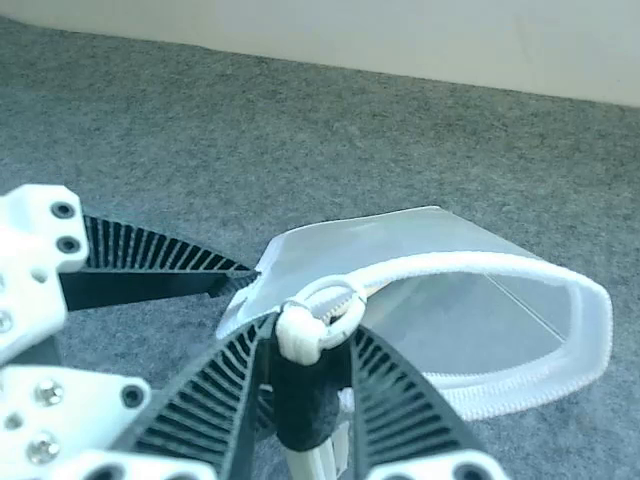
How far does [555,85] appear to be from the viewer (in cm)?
44.1

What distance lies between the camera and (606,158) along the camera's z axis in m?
0.39

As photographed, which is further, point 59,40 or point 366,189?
point 59,40

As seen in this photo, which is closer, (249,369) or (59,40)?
(249,369)

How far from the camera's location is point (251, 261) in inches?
13.35

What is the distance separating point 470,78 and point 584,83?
0.10 meters

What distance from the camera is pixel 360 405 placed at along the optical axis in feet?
0.30

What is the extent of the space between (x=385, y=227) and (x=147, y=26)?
1.347 ft

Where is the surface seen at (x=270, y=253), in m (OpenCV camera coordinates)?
(-0.044, 0.009, 0.322)

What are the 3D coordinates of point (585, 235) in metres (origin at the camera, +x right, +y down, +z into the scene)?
(0.193, -0.004, 0.344)

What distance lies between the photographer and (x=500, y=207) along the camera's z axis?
363mm

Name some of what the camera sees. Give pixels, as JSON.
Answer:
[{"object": "white zip tape", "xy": [585, 319]}]

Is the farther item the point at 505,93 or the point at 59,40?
the point at 59,40

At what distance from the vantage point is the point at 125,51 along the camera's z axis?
1.731 feet

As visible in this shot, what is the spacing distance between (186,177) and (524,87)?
13.34 inches

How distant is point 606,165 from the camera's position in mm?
388

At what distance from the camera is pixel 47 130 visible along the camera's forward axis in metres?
0.44

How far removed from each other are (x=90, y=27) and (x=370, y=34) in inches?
14.20
